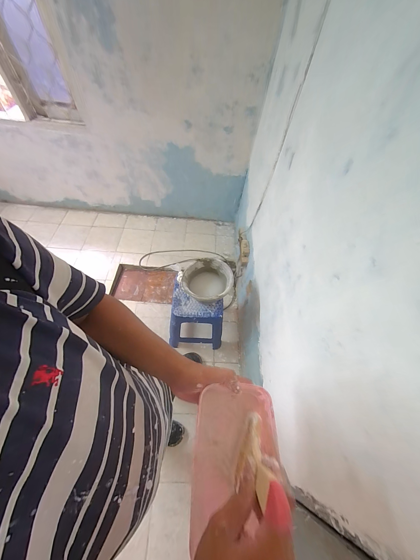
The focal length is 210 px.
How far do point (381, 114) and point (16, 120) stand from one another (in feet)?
6.507

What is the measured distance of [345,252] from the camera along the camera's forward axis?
0.465 meters

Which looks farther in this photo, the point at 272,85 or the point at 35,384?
the point at 272,85

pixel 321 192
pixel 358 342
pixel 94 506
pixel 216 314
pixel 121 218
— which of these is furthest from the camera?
pixel 121 218

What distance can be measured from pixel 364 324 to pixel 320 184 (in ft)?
1.367

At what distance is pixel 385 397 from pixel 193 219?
2.028 meters

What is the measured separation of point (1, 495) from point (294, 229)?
83.2 cm

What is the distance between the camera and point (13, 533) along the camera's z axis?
14.7cm

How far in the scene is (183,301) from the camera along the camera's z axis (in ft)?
3.726

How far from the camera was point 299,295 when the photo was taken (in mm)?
686

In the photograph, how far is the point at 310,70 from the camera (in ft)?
2.420

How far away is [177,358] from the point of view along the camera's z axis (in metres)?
0.351

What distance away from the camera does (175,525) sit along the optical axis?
98.9cm

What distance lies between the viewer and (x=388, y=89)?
386 mm

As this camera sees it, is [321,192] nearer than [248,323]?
Yes

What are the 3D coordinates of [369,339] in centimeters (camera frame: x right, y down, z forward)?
(29.7, 11.1, 38.6)

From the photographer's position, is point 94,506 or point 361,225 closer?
point 94,506

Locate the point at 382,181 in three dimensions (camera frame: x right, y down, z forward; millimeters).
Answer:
(324, -184, 388)

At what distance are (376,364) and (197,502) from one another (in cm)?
36.1

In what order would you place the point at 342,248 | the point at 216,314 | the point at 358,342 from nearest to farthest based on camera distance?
the point at 358,342, the point at 342,248, the point at 216,314

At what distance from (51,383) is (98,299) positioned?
0.163 m

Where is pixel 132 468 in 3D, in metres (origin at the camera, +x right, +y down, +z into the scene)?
(-0.100, 0.244, 0.267)

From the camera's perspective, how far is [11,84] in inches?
46.65
